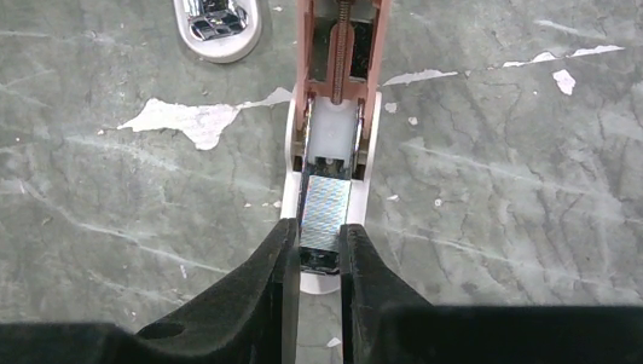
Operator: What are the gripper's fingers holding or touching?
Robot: The black fingers are on either side of the front end of the open stapler, around the strip of staples, though it isn't clear whether they are gripping it.
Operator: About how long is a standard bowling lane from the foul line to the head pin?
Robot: About 60 feet, or 18 metres.
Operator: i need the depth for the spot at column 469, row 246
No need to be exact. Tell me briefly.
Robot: Somewhere near 175mm.
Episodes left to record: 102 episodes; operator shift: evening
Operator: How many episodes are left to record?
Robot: There are 102 episodes left to record.
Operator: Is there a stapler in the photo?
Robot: Yes, there is.
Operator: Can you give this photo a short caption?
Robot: A black gripper reaches toward an open pink and white stapler on a grey marbled surface.
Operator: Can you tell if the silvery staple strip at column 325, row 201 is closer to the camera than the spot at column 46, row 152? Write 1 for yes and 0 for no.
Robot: 1
